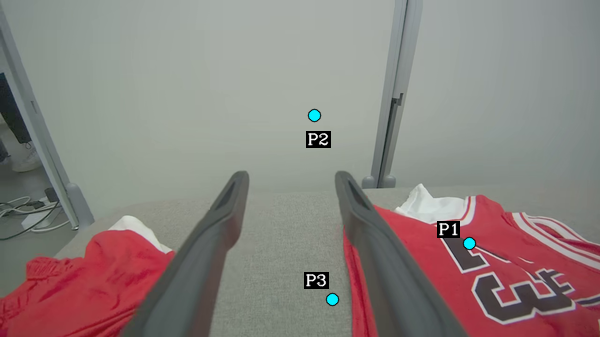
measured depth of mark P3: 235 millimetres.
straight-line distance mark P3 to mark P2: 499 millimetres.
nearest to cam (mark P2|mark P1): Mark P1.
